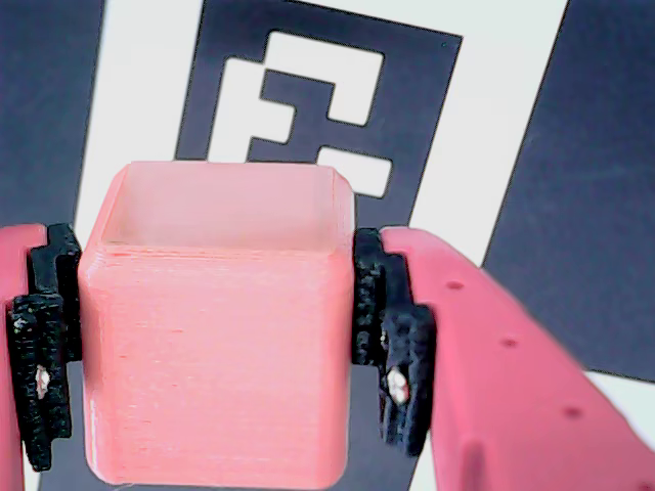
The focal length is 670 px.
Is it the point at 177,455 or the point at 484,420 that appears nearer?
the point at 484,420

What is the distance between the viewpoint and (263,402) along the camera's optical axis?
11.6 cm

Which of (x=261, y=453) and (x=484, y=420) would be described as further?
(x=261, y=453)

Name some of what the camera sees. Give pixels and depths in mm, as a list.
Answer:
- single orange cube (214, 328): 112 mm

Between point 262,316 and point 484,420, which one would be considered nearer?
point 484,420

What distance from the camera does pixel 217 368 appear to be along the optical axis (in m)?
0.114

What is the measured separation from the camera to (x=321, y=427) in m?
0.118

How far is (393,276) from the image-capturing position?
0.371 feet

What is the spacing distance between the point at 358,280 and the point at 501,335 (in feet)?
0.098

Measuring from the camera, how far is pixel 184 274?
10.9 cm

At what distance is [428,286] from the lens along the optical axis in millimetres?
108

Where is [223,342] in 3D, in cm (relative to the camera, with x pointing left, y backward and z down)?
(2.2, -11.2, 1.7)

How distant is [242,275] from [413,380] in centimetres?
3.3

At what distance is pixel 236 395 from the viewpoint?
0.379 ft

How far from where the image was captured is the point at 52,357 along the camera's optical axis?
105mm

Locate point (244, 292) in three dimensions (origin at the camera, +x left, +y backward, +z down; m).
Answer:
(0.018, -0.110, 0.009)
